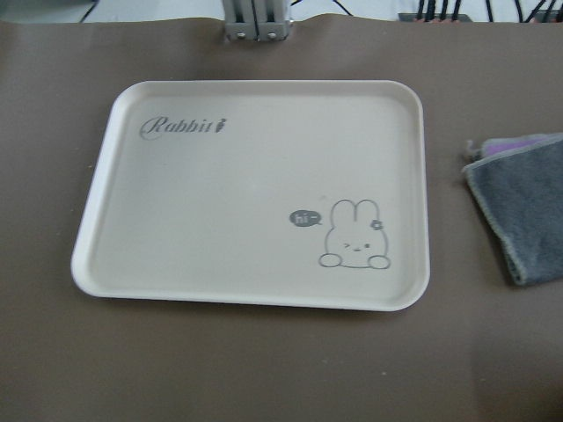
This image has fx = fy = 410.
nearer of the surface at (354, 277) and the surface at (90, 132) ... the surface at (354, 277)
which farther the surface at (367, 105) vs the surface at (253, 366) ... the surface at (367, 105)
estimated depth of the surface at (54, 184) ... 40.3 cm
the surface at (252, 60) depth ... 43.4 cm
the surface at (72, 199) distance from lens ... 39.5 cm
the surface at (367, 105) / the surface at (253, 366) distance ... 26.5 cm
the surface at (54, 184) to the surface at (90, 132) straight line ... 6.4 cm
